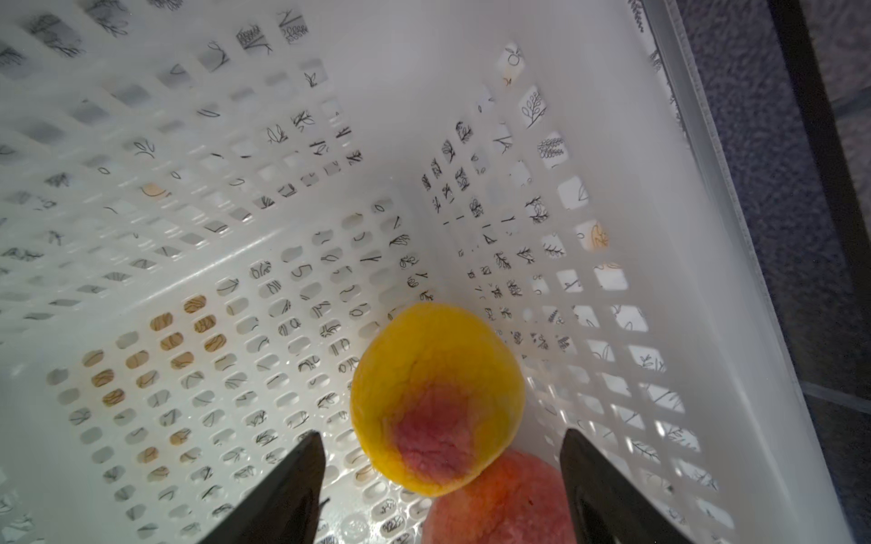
Input: aim check on the red blush at (x=436, y=395), tolerance 26 mm
1. No 2. Yes
Output: 2
Input: How far is the red blush at (x=436, y=395) in front of your fingers, counting only the gripper's forward direction? [mm]
Output: 8 mm
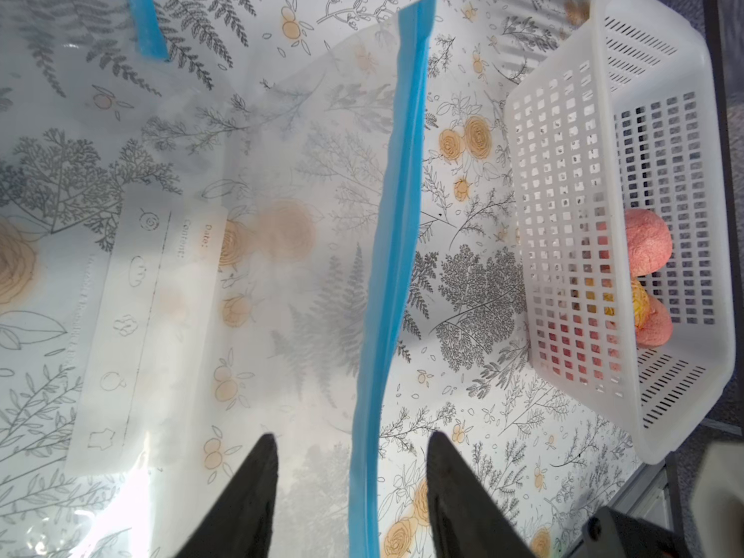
Input: How far is the zip-top bag at (x=279, y=192) in front of your fingers, counting only the gripper's forward direction?
1. 230 mm 2. 153 mm
Output: 2
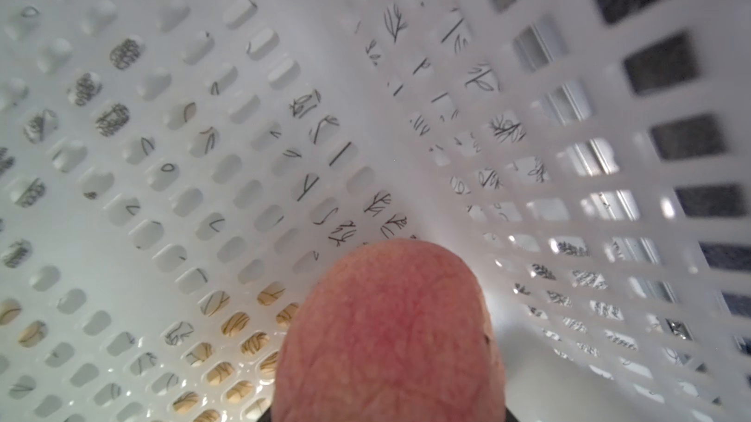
Input: How far is the basket at (x=126, y=155) in front of your fingers, counting only the gripper's forward direction?
1. 58 mm 2. 19 mm 3. 33 mm 4. 104 mm
Output: 3
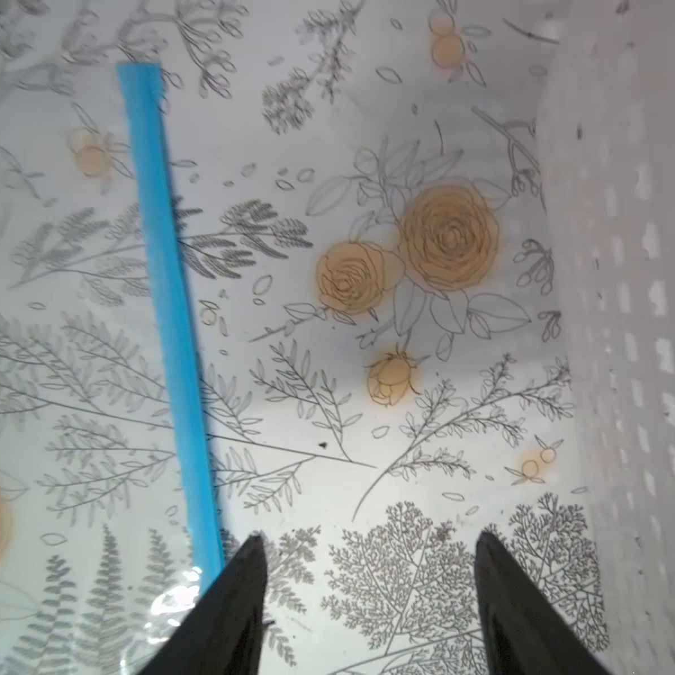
Input: How far is the zipper at (x=165, y=305) in front of your fingers, counting only the gripper's forward direction?
1. 46 mm 2. 72 mm
Output: 2
